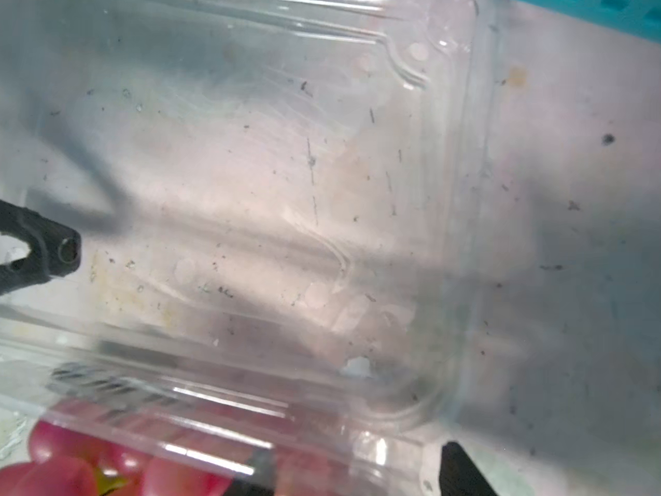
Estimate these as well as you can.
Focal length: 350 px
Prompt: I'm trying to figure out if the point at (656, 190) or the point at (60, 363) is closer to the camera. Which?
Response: point at (656, 190)

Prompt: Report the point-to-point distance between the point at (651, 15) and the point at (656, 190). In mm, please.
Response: 44

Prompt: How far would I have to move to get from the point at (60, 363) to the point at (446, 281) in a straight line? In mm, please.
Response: 183

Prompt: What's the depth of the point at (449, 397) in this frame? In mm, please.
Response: 118

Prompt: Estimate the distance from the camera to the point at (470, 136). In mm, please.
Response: 116

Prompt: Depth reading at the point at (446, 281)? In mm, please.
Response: 118

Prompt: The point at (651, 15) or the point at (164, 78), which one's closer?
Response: point at (651, 15)

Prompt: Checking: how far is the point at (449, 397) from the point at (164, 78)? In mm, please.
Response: 164

